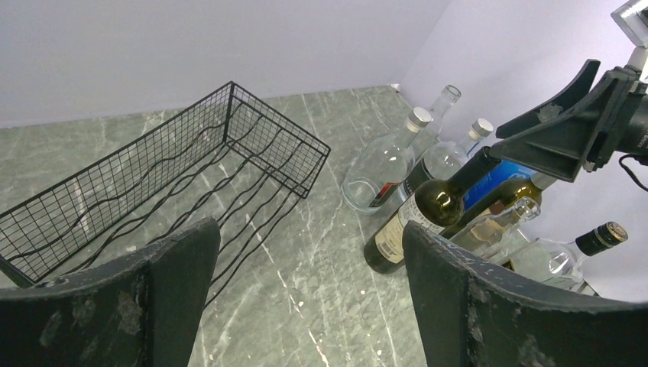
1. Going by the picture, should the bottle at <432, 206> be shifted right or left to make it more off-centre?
right
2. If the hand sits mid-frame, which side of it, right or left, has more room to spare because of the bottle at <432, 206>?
left
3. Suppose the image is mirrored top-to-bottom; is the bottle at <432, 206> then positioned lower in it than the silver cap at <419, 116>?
no
